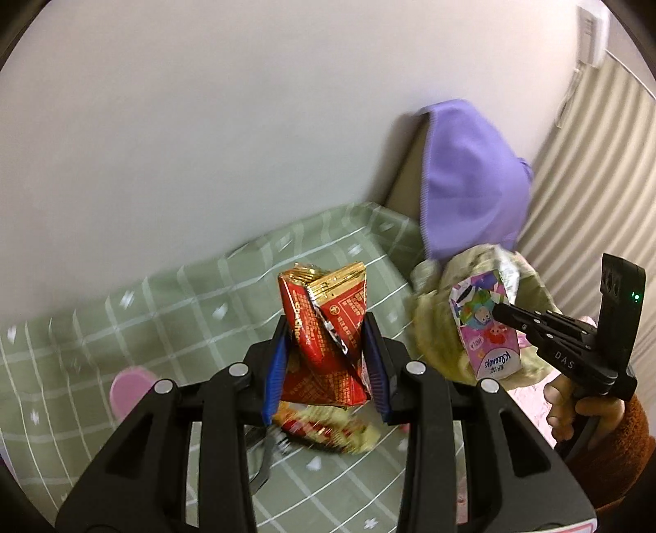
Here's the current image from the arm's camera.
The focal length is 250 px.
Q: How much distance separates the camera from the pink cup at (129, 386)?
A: I'd estimate 13.6 centimeters.
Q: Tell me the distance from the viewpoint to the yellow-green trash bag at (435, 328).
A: 30.0 centimeters, roughly.
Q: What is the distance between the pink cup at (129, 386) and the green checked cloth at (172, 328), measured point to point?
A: I'd say 9.5 centimeters.
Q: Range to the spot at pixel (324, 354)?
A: Somewhere near 10.2 centimeters.
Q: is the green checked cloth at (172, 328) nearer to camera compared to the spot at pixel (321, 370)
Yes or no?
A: No.
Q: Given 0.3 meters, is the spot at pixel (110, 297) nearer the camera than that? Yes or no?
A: Yes.
